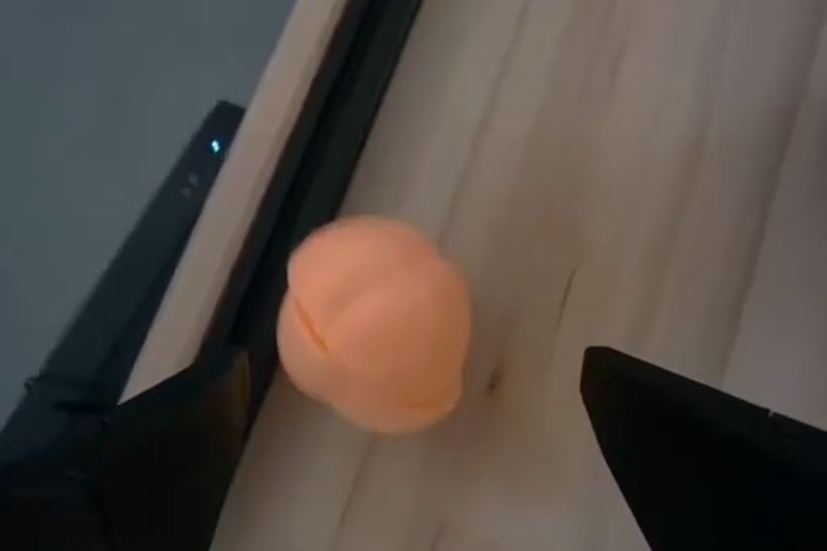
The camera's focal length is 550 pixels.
the peach-coloured toy fruit aperture needed: 47 millimetres
the peach-coloured toy fruit distance to camera: 128 millimetres
